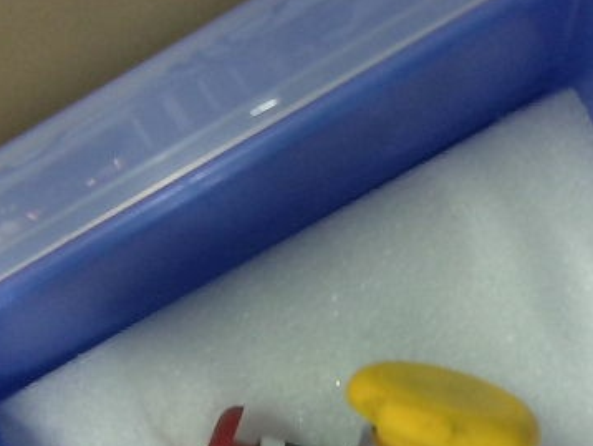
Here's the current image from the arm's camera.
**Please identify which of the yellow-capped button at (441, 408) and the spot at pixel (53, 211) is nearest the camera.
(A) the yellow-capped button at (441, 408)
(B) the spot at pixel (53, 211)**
(A) the yellow-capped button at (441, 408)

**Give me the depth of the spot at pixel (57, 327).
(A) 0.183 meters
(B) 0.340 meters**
(A) 0.183 meters

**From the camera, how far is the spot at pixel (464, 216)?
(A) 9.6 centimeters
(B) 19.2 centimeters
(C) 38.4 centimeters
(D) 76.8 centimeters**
(B) 19.2 centimeters

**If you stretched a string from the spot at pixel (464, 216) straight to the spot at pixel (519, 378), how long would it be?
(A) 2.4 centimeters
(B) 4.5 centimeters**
(B) 4.5 centimeters

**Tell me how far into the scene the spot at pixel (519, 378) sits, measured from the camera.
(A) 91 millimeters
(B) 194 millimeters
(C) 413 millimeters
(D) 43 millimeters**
(B) 194 millimeters

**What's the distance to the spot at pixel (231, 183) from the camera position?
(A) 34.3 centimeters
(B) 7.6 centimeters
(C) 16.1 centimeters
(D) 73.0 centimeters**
(C) 16.1 centimeters

